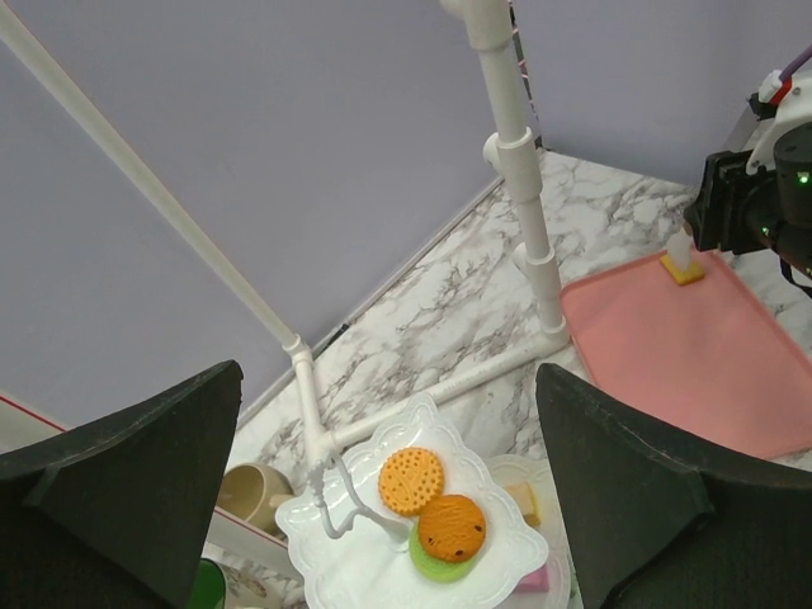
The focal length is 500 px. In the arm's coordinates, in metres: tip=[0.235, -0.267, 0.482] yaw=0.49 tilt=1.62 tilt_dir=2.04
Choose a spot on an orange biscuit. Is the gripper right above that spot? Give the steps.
Orange biscuit: pixel (412, 476)
Spot straight below the gripper: (518, 567)
Offset right in the picture ≈ -0.064 m
Offset up in the picture ≈ 0.066 m
Picture right, in the arm's axes = (cos(yaw), sin(yaw)) = (cos(0.49), sin(0.49)) = (0.882, 0.471)
Picture up, in the arm's axes = (-sin(yaw), cos(yaw)) = (-0.471, 0.882)
Move = offset right · picture right + offset up · picture up = -0.064 · (0.882, 0.471) + 0.066 · (-0.471, 0.882) = (-0.088, 0.028) m
New position = tip + move = (0.235, -0.267) + (-0.088, 0.028) = (0.147, -0.239) m
Length of the move = √((-0.088)² + 0.028²) = 0.092 m
Lined up (within 0.02 m)? 0.092 ≥ 0.02, so no
